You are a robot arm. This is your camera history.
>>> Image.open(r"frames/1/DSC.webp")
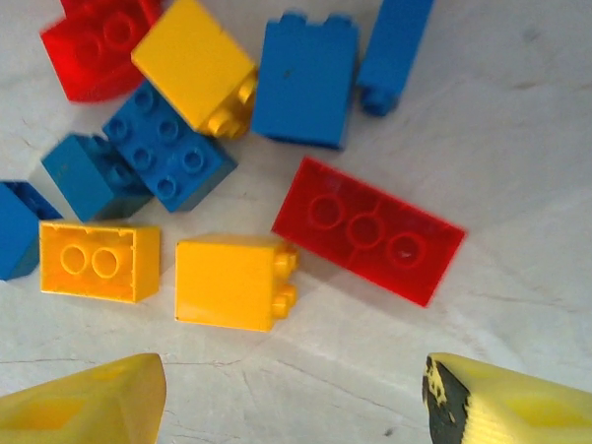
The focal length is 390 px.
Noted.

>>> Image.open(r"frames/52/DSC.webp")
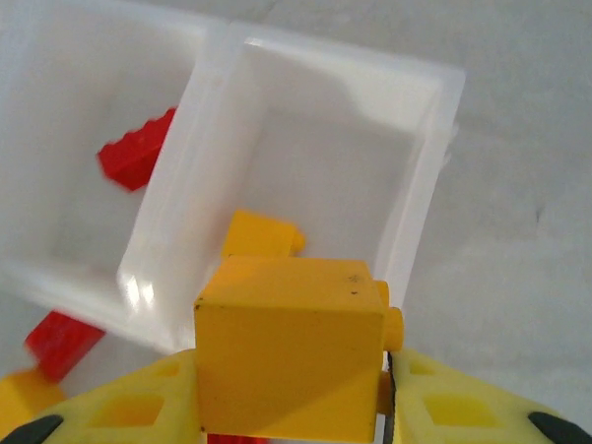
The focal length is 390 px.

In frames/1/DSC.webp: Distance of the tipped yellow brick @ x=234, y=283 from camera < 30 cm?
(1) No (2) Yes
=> 2
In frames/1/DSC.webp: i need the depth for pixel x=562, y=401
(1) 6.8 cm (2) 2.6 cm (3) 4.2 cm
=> 1
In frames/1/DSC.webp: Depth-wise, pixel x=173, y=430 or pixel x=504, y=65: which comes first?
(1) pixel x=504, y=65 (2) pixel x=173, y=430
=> 1
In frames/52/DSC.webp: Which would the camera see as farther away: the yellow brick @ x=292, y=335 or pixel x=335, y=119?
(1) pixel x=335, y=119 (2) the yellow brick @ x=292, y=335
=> 1
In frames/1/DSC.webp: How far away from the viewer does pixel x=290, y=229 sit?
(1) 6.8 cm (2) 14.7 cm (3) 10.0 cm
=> 2
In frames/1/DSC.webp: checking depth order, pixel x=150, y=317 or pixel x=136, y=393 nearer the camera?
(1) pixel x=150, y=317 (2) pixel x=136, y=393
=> 2
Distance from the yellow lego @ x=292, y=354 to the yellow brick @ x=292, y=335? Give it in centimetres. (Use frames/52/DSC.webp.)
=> 0.4 cm.
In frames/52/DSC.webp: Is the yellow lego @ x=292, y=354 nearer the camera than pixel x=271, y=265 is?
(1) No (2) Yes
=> 2
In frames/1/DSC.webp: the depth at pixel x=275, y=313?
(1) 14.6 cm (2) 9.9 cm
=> 1
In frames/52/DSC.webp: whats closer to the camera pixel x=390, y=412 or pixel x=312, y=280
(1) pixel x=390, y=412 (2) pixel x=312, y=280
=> 1
